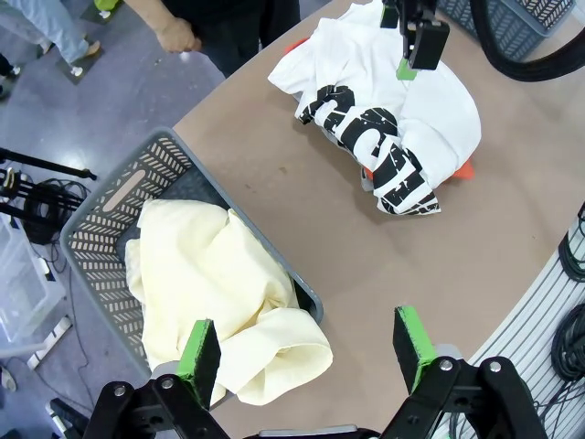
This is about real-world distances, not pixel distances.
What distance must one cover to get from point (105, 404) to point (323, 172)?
43.6cm

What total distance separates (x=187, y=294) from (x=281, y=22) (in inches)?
31.04

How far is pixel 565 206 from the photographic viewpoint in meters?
0.434

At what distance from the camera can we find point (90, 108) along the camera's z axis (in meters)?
1.566

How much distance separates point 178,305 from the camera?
379 millimetres

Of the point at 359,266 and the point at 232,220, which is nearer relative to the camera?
the point at 232,220

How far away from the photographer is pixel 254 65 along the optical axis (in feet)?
1.707

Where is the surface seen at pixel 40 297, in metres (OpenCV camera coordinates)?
(-1.380, 0.427, 1.417)

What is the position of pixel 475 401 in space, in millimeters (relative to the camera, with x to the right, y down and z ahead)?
(58, 56, 81)

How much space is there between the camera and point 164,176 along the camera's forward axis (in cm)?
46.9

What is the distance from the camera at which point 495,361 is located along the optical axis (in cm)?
8.4

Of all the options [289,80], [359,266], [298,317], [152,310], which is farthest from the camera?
[359,266]

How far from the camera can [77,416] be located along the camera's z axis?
1.290m

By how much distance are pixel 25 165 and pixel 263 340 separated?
214.6cm

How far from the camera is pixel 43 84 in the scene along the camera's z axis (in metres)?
1.666

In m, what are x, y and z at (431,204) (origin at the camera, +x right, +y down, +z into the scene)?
(0.183, -0.020, 0.406)

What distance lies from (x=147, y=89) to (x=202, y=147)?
132.0 cm

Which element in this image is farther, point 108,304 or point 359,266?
point 359,266

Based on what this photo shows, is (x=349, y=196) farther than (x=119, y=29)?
No

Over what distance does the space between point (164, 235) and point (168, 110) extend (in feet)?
4.297

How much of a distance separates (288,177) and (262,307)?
20.4 centimetres

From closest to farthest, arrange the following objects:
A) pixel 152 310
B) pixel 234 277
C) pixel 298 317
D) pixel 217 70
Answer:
pixel 298 317, pixel 234 277, pixel 152 310, pixel 217 70

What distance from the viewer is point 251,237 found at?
363 millimetres
